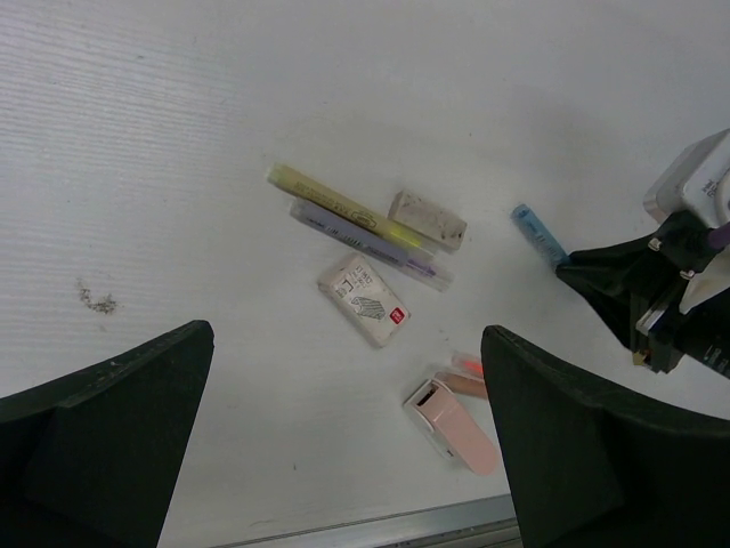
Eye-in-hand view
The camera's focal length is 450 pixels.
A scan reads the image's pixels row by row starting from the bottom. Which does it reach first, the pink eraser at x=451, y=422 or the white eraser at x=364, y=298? the pink eraser
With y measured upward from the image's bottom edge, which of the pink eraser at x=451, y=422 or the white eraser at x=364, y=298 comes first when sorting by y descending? the white eraser
